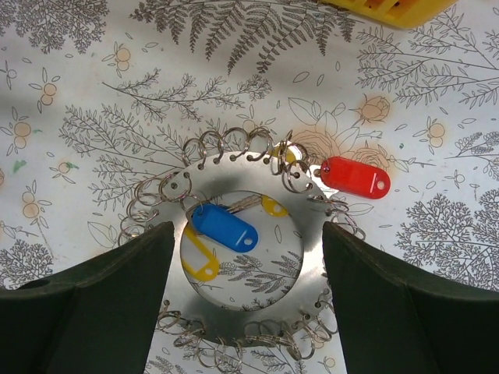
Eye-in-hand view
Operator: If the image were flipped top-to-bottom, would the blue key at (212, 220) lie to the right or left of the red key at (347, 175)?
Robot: left
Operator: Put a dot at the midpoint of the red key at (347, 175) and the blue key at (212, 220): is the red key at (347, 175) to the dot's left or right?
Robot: right
